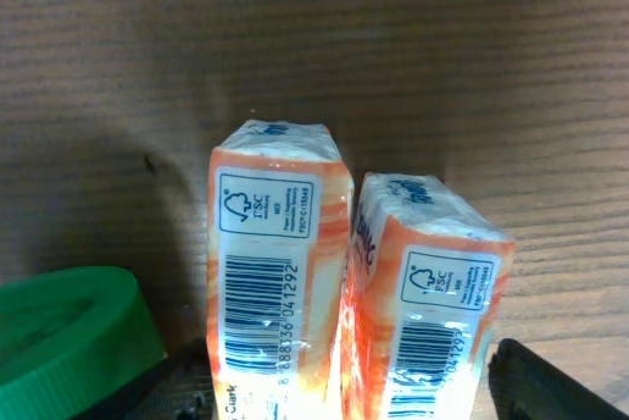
> If you edit the photo so the green lid at (59, 340) and the barcode at (424, 365) trade places, would the green lid at (59, 340) then be on the left or right of the barcode at (424, 365)?
Right
> If the barcode at (424, 365) should be pushed away from the green lid at (59, 340), do the fingers go on its left or right side in the camera image?
Left
